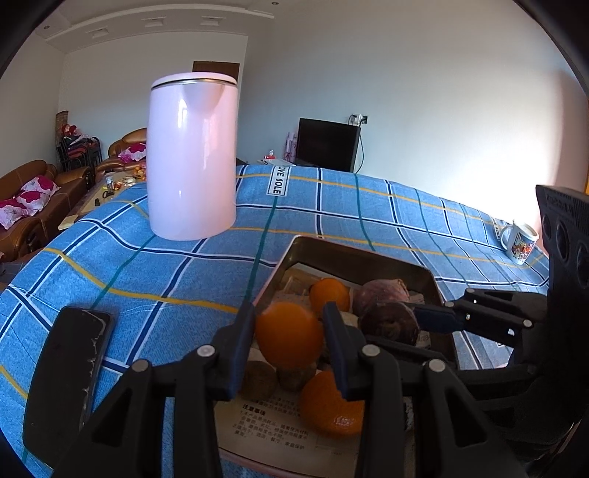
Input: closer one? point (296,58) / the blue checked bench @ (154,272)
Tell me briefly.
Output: That would be the blue checked bench @ (154,272).
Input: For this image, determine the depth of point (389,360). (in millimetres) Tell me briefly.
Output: Estimated at 69 millimetres.
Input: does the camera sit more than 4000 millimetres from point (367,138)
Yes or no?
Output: No
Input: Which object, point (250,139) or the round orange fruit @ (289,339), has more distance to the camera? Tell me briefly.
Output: point (250,139)
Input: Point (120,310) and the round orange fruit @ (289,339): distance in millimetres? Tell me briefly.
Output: Close to 169 millimetres.
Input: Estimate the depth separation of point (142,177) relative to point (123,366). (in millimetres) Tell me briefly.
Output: Estimated 1384 millimetres.
